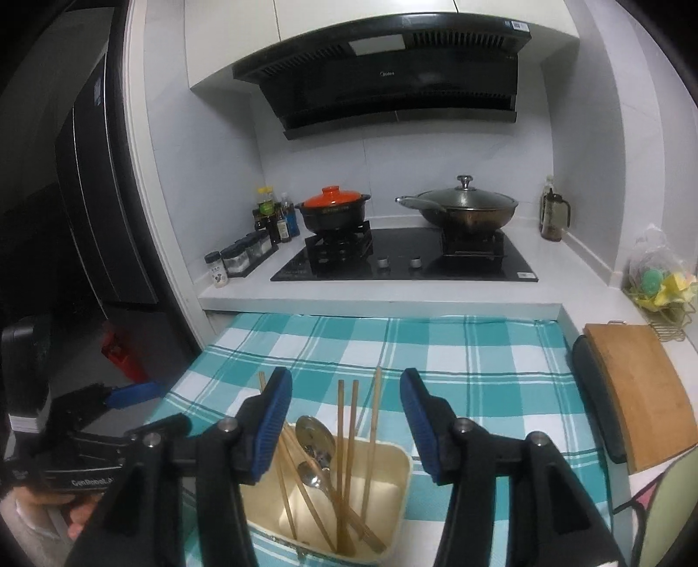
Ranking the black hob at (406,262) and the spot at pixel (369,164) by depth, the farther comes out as the spot at pixel (369,164).
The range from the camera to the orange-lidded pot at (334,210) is 766 mm.
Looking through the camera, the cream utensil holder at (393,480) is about 287 mm away.
